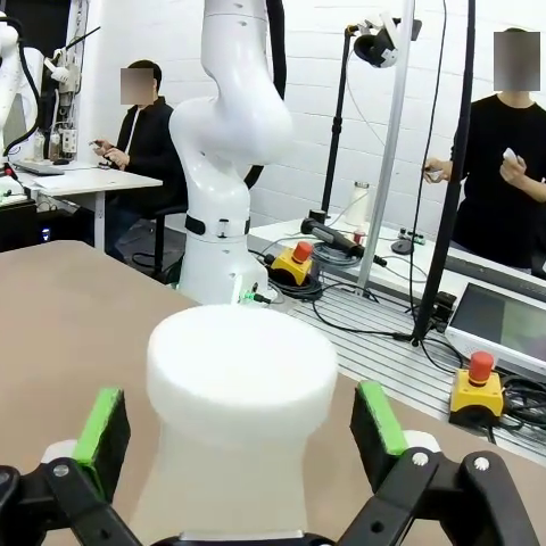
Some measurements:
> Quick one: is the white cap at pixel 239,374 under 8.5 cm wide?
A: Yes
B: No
A: Yes
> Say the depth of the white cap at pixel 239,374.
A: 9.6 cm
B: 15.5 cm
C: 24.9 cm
A: 9.6 cm
